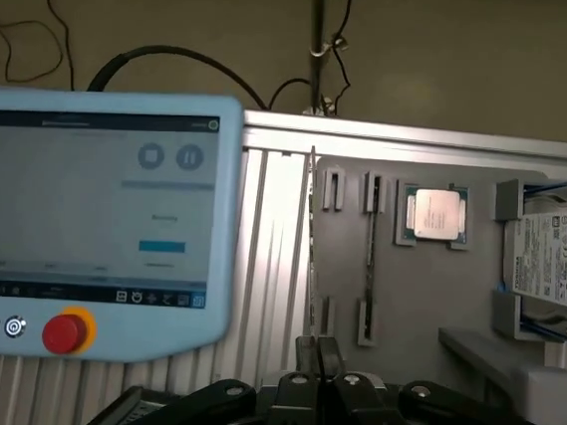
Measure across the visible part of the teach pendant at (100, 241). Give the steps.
True span ≈ 22.5 cm
Edge pixels: (96, 359), (106, 94)
Apparent span = √((106 − 96)² + (359 − 94)²) = 265 px
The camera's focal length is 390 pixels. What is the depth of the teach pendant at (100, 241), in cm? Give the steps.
Depth = focal length × true span / apparent span = 390 × 22.5 / 265 = 33.1 cm
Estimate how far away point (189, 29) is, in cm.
127.0
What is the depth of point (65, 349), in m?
0.294
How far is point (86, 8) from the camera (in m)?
1.296
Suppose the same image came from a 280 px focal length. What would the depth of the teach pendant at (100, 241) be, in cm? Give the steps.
Depth = focal length × true span / apparent span = 280 × 22.5 / 265 = 23.8 cm
